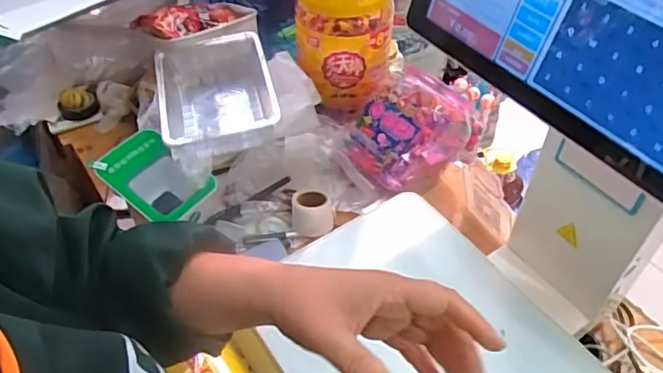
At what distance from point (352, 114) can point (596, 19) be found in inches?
21.04

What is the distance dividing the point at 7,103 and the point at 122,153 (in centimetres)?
35.4

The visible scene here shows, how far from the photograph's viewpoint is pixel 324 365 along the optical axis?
0.559m

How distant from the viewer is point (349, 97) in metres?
0.871

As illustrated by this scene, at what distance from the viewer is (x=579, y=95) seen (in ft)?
1.348

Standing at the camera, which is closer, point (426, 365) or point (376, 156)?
point (426, 365)

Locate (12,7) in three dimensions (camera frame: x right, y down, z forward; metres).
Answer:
(-0.512, -0.288, 0.906)

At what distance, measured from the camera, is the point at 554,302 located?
645mm

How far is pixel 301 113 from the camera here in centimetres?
80.5

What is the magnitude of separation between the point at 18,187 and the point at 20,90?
0.715 m

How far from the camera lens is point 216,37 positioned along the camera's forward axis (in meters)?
0.878

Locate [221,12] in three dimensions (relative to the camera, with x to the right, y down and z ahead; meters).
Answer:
(-0.177, -0.279, 0.907)

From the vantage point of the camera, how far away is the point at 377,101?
79.2 centimetres

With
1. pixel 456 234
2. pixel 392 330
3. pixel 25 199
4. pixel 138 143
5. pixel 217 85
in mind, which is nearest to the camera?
pixel 25 199

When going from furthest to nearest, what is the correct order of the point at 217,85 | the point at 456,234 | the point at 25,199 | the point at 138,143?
the point at 217,85, the point at 138,143, the point at 456,234, the point at 25,199

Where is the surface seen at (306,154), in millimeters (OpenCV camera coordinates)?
(-36, -46, 804)

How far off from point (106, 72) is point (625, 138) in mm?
823

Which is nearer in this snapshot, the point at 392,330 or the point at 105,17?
the point at 392,330

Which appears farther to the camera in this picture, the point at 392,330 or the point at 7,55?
the point at 7,55

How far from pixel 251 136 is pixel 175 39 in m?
0.220

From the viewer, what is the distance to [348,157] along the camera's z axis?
81.3cm

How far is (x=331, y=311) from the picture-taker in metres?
0.359

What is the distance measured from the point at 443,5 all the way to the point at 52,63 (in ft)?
2.396
